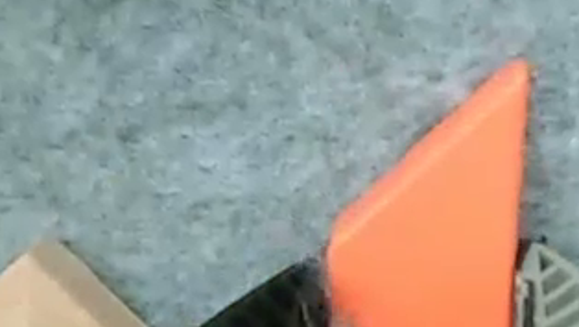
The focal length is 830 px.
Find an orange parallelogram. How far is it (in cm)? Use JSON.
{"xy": [423, 250], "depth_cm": 11.1}
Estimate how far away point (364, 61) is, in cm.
11.5
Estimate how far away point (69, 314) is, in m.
0.117
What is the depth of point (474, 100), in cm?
10.9
